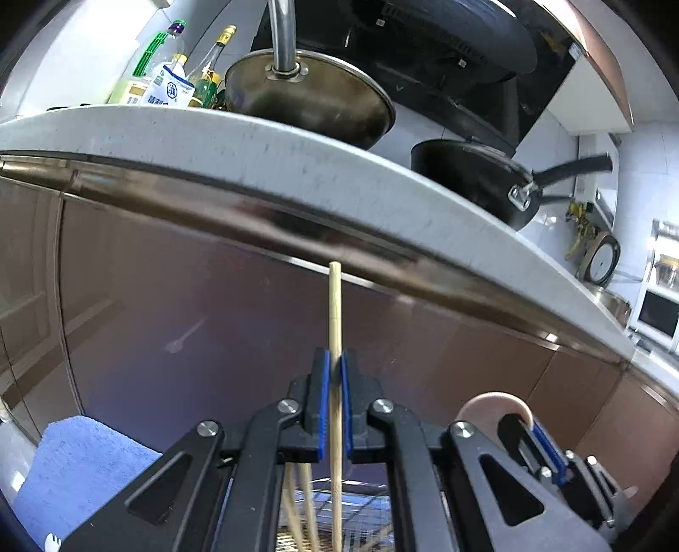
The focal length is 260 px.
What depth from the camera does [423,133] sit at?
664 millimetres

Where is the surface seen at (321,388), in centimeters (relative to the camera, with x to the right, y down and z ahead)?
(-0.6, 3.9, 9.4)

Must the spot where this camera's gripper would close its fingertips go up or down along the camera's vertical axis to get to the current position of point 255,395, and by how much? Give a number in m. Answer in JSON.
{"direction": "down", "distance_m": 0.054}

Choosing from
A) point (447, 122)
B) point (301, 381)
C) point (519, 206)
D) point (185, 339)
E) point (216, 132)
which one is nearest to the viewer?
point (301, 381)

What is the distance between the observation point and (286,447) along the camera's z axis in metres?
0.068

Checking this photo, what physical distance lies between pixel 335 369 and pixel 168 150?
0.553 ft

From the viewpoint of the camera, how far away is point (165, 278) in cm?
15.8

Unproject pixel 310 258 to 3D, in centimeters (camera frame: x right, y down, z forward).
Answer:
(-1.7, -1.8, 16.6)

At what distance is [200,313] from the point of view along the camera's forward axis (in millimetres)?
168

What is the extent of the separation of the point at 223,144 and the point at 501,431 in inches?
9.40

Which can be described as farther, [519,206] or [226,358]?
[519,206]

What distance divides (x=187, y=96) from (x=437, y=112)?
66.1 centimetres

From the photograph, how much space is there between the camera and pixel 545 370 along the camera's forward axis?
9.55 inches

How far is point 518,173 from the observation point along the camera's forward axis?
1.117ft

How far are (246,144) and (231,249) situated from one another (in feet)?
0.221

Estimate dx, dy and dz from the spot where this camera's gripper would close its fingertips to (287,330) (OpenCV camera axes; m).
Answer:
(-0.034, -0.004, 0.048)

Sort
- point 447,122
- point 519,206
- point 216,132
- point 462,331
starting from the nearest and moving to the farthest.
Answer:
point 216,132
point 462,331
point 519,206
point 447,122

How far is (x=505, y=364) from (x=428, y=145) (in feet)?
1.335

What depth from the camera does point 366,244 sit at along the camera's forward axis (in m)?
0.167

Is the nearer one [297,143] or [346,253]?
[297,143]

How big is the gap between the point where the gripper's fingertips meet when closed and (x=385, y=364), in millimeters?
82

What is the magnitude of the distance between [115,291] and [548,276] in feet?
1.258

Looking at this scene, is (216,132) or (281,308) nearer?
(216,132)

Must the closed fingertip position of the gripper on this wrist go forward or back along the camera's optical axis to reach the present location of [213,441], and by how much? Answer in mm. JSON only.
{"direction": "back", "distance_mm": 69}

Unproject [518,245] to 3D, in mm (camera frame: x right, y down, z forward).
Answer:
(150, -33, 174)

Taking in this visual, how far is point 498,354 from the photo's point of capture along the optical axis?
0.215 metres

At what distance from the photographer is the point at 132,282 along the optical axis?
154mm
